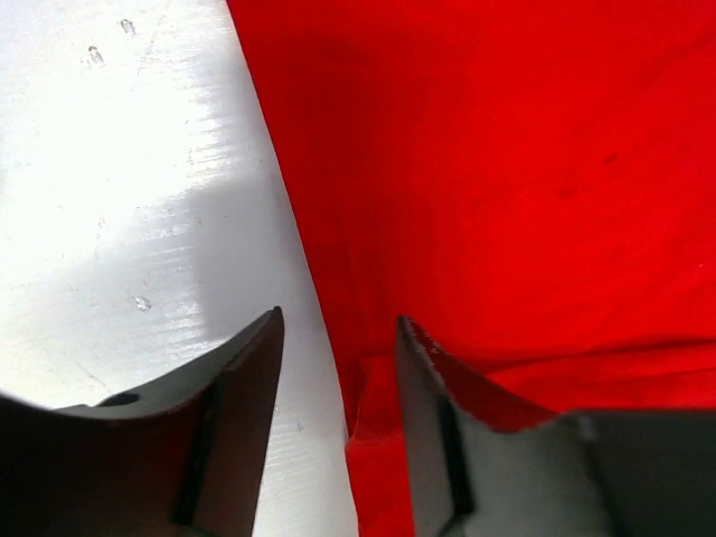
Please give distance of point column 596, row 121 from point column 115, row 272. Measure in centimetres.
Approx. 18.9 cm
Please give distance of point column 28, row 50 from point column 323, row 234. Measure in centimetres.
Approx. 10.4 cm
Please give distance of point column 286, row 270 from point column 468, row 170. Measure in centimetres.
Approx. 7.8 cm
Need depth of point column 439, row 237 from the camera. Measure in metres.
Approx. 0.172 m
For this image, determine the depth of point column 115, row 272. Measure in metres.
Approx. 0.151 m
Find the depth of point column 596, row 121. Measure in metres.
Approx. 0.170 m
